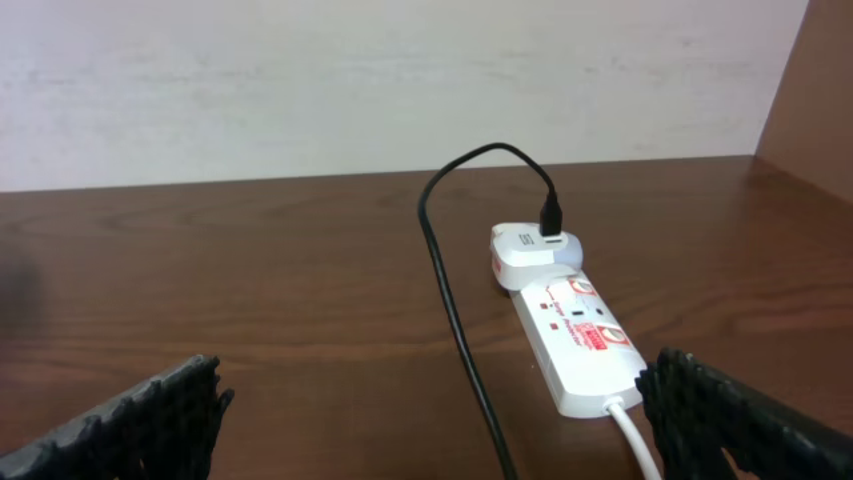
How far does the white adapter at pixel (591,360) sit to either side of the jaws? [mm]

Right: 109 mm.

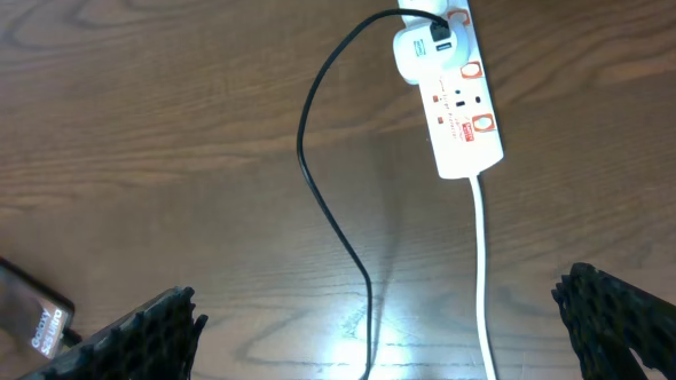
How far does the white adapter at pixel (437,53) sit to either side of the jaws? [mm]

Right: 66 mm.

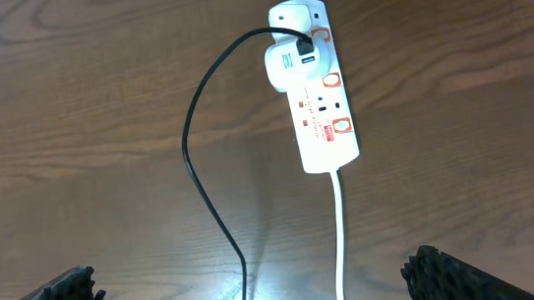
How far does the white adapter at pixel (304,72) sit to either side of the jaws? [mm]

Right: 68 mm.

